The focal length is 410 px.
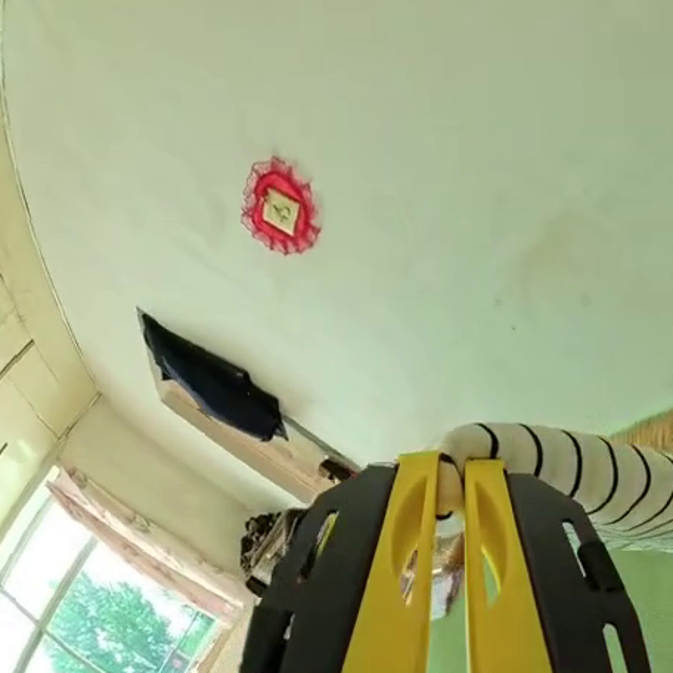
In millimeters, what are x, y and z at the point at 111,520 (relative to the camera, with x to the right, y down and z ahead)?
(-2213, 1515, 3461)

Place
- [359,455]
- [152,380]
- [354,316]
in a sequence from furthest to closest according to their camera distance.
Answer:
[152,380]
[359,455]
[354,316]

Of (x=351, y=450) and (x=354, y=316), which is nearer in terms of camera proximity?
(x=354, y=316)

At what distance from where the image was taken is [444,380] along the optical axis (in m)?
1.322

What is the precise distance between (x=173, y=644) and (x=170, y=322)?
301.3cm

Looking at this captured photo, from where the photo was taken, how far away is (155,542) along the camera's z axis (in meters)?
3.383

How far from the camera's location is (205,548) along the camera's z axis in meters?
3.482

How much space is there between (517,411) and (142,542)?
3.594 m

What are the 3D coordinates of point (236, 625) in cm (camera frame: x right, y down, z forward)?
(-106.5, 249.0, 317.2)

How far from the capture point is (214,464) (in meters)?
3.375

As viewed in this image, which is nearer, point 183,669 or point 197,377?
point 197,377

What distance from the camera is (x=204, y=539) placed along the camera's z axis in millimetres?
3527

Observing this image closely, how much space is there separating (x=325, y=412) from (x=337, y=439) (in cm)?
18.3

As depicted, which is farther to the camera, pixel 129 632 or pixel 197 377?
pixel 129 632

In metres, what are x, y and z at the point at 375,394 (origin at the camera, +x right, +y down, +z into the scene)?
(0.145, 0.220, 1.578)

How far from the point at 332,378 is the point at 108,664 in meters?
3.747

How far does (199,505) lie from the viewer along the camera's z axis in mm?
3693

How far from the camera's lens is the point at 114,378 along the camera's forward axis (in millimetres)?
3450

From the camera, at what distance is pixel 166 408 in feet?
10.319

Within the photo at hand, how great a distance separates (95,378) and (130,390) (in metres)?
0.830

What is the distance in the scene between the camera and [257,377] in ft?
6.578

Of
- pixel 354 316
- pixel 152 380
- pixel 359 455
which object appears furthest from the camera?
pixel 152 380

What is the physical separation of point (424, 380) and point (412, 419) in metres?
0.234
